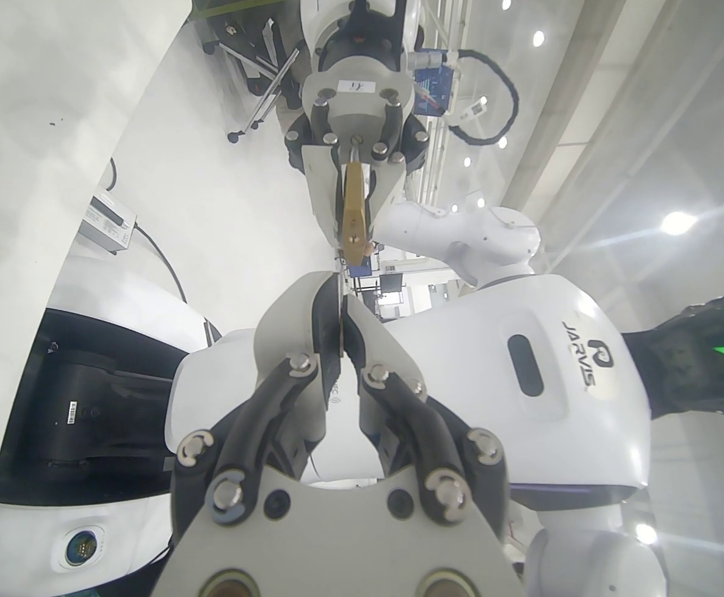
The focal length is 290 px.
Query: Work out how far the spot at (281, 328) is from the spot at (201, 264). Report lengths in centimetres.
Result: I'd say 153.3 centimetres.
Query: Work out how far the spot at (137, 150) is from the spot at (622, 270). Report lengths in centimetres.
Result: I'd say 534.0 centimetres.
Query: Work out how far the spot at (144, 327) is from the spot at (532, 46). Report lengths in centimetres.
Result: I'd say 591.9 centimetres.
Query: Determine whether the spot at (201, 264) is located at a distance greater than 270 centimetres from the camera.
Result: No.
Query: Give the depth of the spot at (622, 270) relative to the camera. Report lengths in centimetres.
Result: Roughly 398.2 centimetres.
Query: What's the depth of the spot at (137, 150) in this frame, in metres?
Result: 1.028 metres or so.
